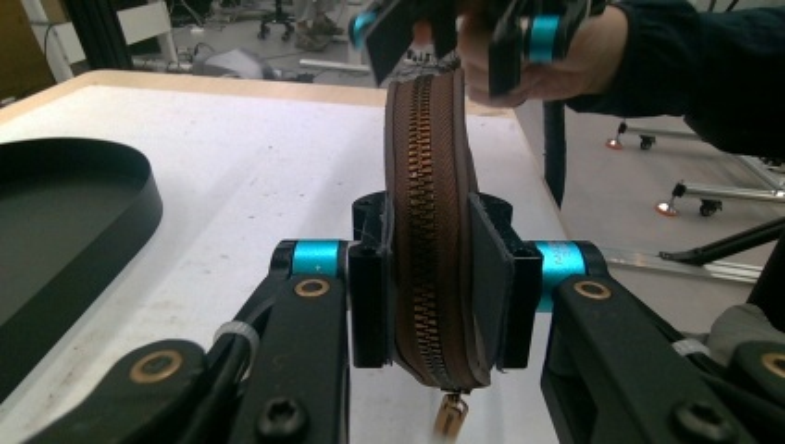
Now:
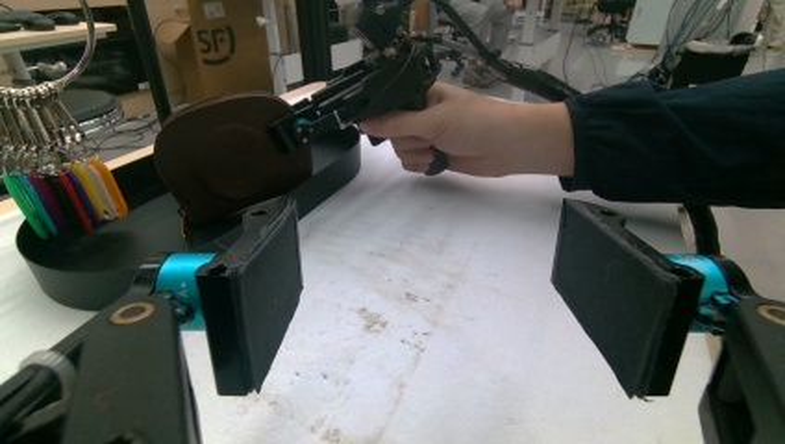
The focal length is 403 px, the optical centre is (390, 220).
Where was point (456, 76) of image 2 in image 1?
[287, 41]
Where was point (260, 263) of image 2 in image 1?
on the gripper
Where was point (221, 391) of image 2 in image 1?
on the gripper
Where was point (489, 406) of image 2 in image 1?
out of view
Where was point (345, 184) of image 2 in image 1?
[139, 249]
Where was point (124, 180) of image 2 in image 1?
out of view
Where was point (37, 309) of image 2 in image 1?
out of view
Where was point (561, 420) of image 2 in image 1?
out of view
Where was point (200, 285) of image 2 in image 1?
on the gripper
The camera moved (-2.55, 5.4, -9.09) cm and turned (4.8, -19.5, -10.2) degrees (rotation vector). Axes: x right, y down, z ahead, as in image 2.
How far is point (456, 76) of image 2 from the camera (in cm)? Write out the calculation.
In image 1: (287, 41)
Lens distortion: small
Corrected for the turn = (287, 41) rotated by (-4.8, 19.5, 10.2) degrees = (456, 80)
Disparity in y = 80 - 76 = 4 px, too small to triangulate
Depth ≈ 321.9 cm
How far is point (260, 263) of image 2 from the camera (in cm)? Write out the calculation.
In image 1: it moves with the camera, so can't triangulate
Depth ≈ 8.0 cm
